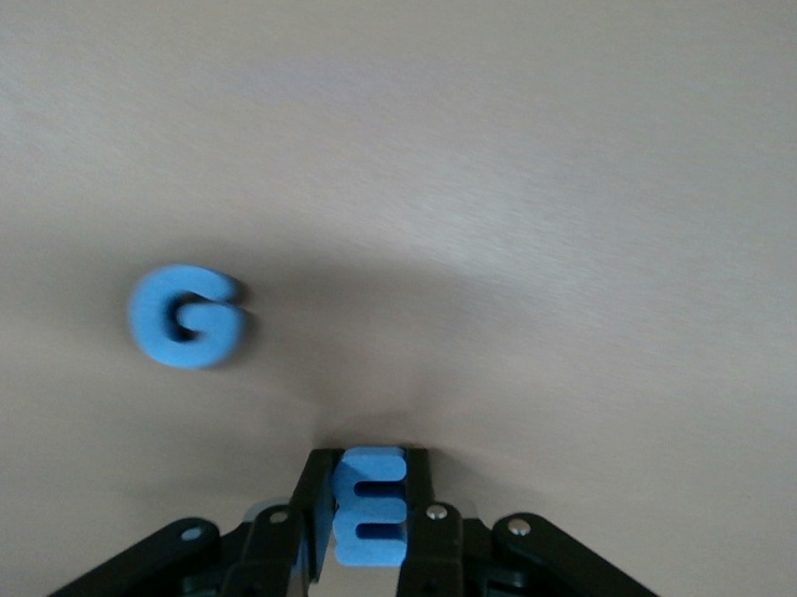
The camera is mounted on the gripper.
need width of the blue letter @ (x=183, y=332)
Roughly is fine. Reply in plain English.
About 34 mm.
please estimate depth for the blue letter @ (x=183, y=332)
Roughly is fine. Reply in plain English.
Estimated at 150 mm.
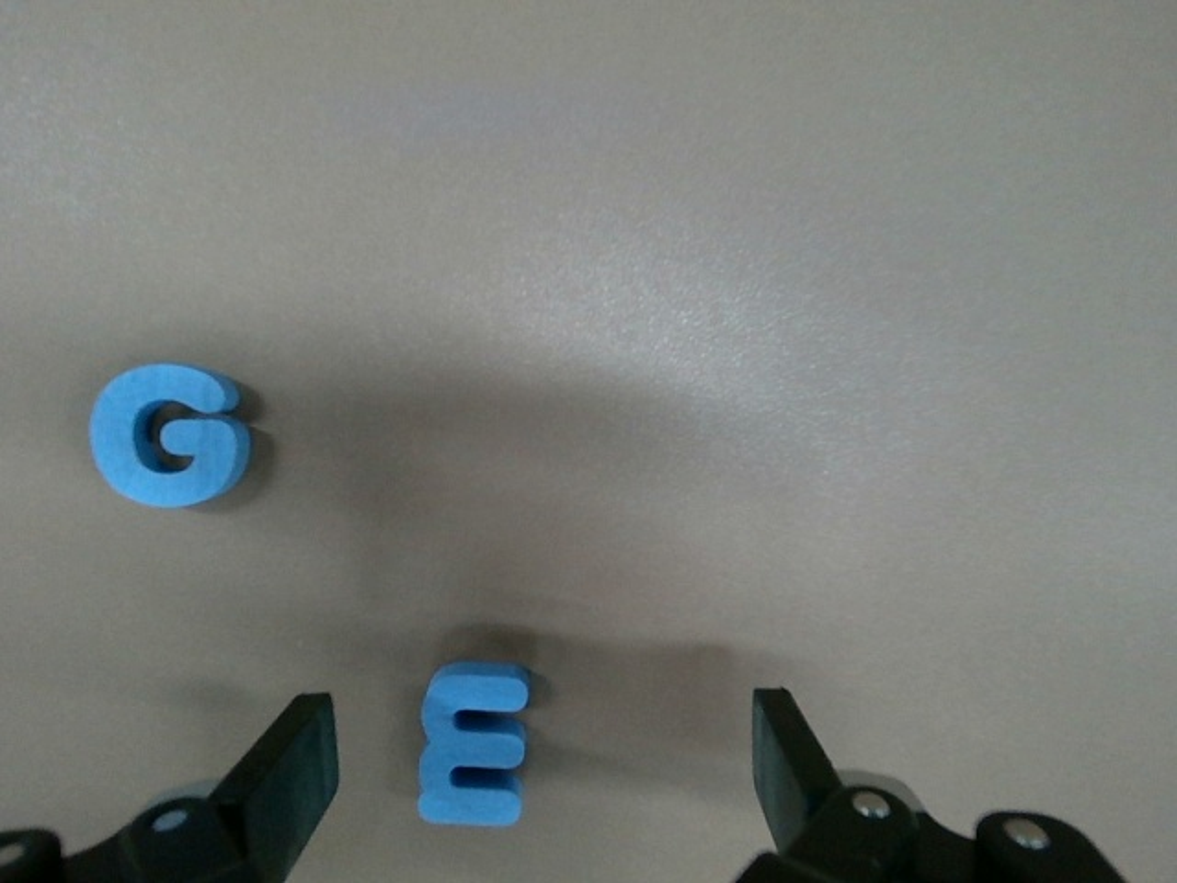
please estimate depth for the blue letter @ (x=214, y=440)
Roughly is fine. Reply in plain English.
Estimated at 153 mm.
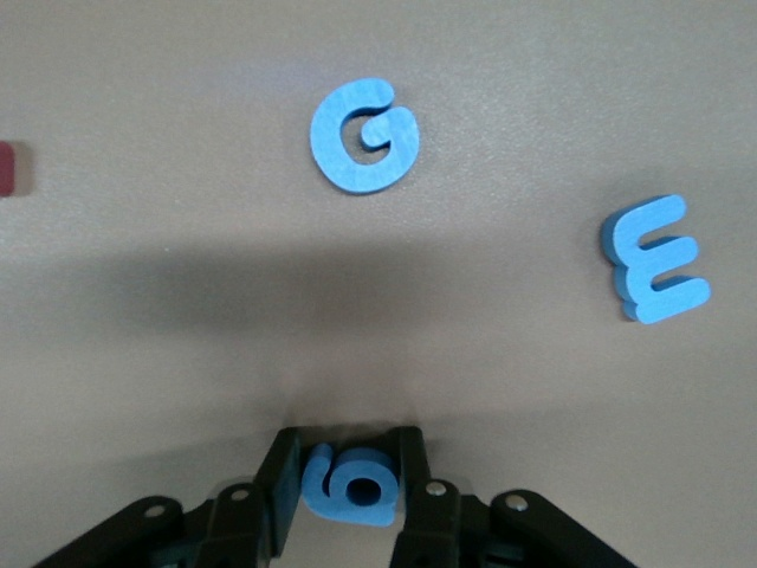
please estimate depth for the blue letter @ (x=393, y=129)
Roughly is fine. Reply in plain English.
Estimated at 132 mm.
